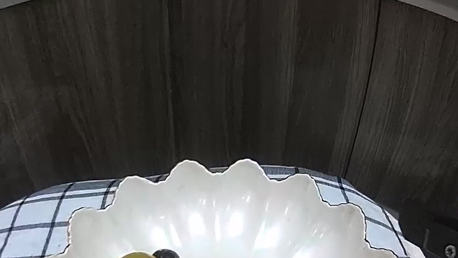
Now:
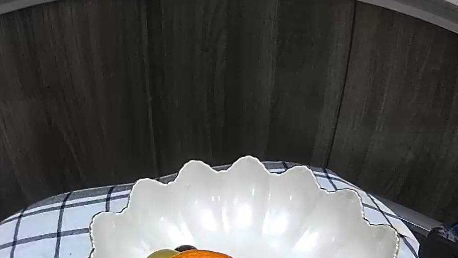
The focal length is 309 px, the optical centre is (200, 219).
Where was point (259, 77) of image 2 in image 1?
[278, 74]
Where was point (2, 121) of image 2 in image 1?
[11, 109]
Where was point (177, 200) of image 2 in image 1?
[166, 201]
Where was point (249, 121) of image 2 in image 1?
[267, 121]
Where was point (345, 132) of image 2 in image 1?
[366, 139]
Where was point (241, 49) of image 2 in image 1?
[260, 44]
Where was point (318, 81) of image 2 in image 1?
[339, 82]
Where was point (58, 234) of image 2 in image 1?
[51, 224]
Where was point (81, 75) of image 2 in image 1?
[95, 66]
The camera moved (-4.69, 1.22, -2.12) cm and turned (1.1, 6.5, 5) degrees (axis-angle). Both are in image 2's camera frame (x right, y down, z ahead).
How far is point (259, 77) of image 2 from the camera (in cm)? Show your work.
In image 1: (278, 74)
Lens distortion: too large to triangulate
Depth ≈ 47.1 cm
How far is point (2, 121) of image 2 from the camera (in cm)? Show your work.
In image 1: (11, 109)
Lens distortion: too large to triangulate
Depth ≈ 36.3 cm
